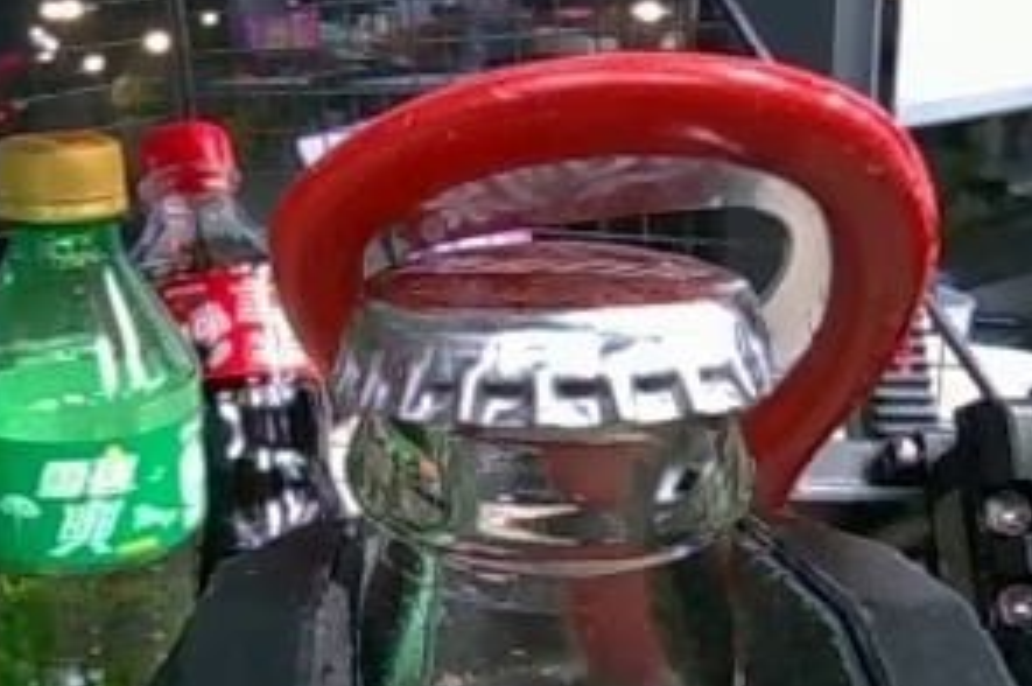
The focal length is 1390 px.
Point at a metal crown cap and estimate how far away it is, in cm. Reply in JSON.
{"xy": [571, 337], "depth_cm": 8.4}
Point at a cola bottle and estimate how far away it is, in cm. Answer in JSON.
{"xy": [204, 260], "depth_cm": 42.9}
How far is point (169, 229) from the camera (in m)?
0.433
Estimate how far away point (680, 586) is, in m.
0.090
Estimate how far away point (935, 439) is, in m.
0.164
